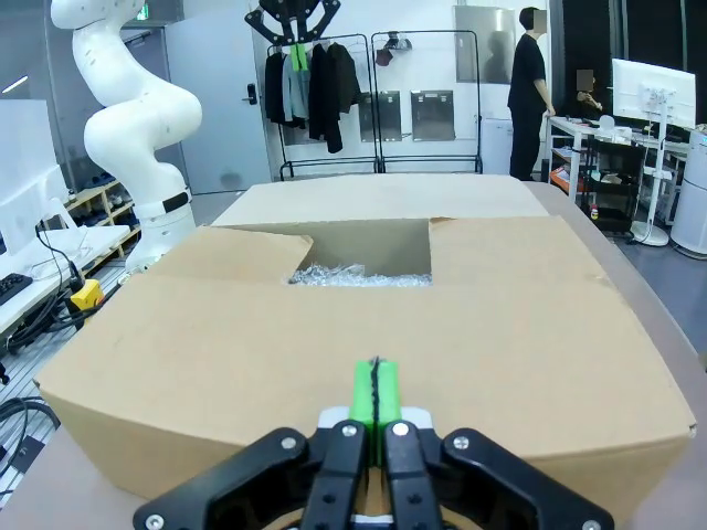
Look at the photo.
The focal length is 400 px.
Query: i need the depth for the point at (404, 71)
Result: It's about 11.4 feet away.
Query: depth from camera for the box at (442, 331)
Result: Maybe 0.6 feet.
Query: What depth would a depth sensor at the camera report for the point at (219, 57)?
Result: Estimated at 10.9 feet.
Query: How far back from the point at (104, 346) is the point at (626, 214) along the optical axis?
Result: Roughly 6.9 feet farther from the camera.
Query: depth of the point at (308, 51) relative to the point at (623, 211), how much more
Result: Close to 3.4 feet.
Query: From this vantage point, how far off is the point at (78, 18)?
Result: Estimated at 1.7 feet.
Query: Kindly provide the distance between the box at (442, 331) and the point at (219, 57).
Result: Around 13.2 feet.
